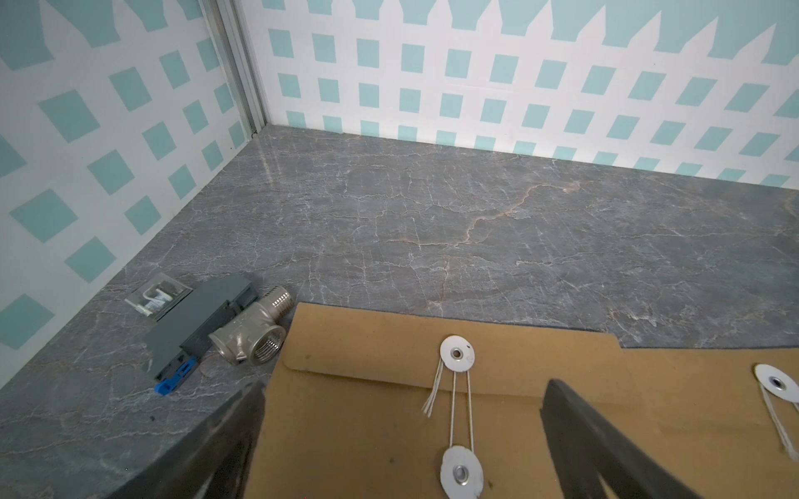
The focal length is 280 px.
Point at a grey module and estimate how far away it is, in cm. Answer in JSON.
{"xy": [223, 297], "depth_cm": 19.4}
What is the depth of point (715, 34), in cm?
31.0
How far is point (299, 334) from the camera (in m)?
0.20
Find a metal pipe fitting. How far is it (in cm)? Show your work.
Pixel: (251, 338)
Edge pixels: (245, 310), (276, 353)
Apparent size = √((276 - 245)² + (353 - 310)²) = 53 px
Physical size ≈ 3.4 cm
Distance = focal length · physical size / apparent size = 280 · 3.4 / 53 = 18.0 cm
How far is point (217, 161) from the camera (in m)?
0.40
